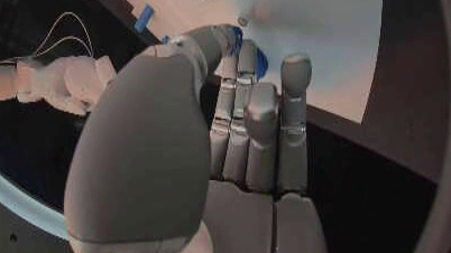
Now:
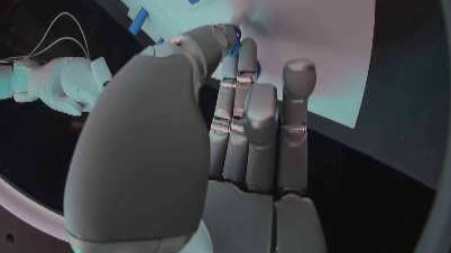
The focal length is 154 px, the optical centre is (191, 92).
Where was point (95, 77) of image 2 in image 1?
[100, 76]
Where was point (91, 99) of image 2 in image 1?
[95, 98]
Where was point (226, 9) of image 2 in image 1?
[234, 4]
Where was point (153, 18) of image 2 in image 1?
[158, 15]
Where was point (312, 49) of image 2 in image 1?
[320, 44]
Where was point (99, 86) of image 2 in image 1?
[103, 85]
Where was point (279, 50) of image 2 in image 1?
[288, 46]
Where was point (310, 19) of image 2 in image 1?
[319, 13]
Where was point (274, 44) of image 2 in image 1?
[282, 39]
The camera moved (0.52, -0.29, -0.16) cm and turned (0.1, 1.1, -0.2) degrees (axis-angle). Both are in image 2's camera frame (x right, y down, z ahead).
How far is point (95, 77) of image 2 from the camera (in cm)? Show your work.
In image 1: (100, 76)
Lens distortion: too large to triangulate
Depth by eye ≈ 27.0 cm
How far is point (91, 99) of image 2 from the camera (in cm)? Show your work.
In image 1: (95, 98)
Lens distortion: too large to triangulate
Depth by eye ≈ 28.2 cm
